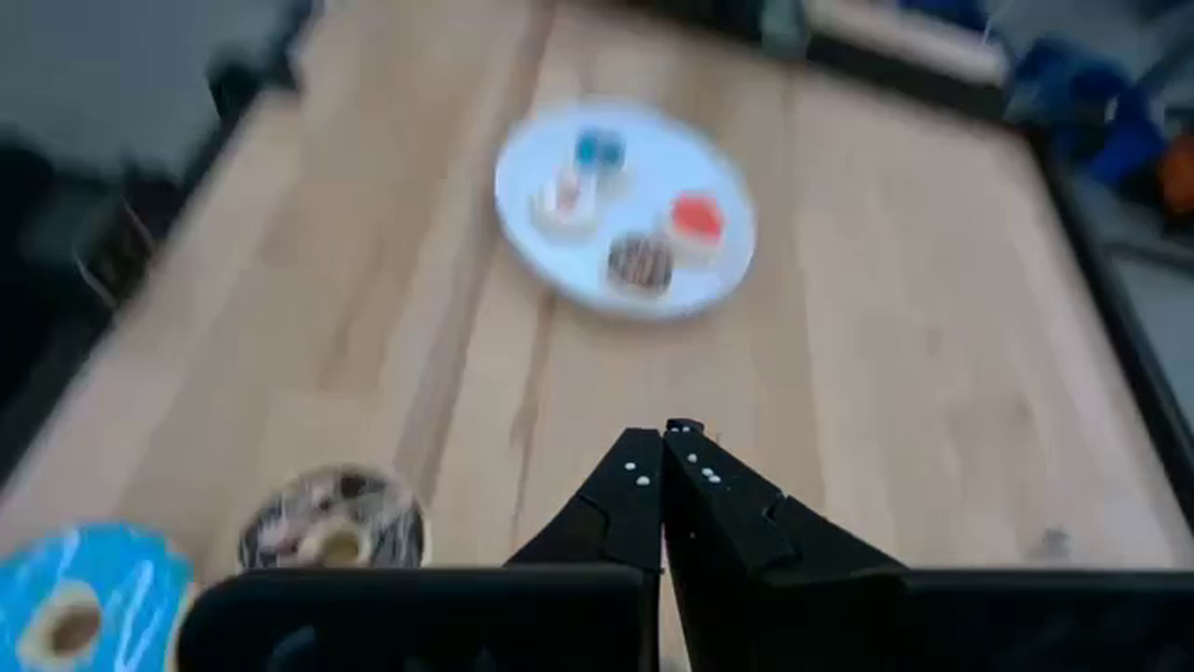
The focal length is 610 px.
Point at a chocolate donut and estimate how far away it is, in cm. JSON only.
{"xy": [334, 523], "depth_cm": 26.9}
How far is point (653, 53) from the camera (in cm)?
57.4
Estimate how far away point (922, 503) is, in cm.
38.6
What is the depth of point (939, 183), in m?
0.58
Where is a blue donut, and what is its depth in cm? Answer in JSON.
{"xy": [77, 598], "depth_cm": 23.4}
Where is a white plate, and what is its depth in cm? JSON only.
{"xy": [625, 206], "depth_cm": 44.5}
